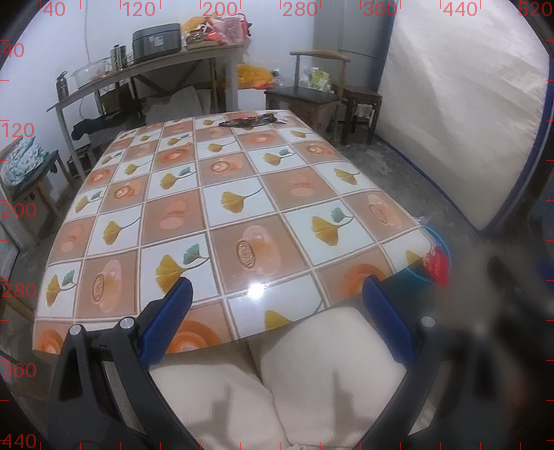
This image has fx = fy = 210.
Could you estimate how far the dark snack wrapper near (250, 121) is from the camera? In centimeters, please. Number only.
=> 54.5
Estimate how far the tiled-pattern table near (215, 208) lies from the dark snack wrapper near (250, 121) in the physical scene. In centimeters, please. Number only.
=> 35.8
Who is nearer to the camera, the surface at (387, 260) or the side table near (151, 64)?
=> surface at (387, 260)
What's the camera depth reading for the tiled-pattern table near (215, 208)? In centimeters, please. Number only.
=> 29.7
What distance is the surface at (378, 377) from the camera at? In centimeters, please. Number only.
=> 14.5
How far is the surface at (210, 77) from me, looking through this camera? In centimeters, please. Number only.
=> 137.3
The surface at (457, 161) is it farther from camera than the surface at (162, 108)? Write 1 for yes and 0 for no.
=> 0
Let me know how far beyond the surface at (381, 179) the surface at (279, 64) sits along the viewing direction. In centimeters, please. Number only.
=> 61.6
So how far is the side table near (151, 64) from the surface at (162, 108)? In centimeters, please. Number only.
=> 51.5
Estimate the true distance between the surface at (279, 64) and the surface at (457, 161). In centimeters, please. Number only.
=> 193.2
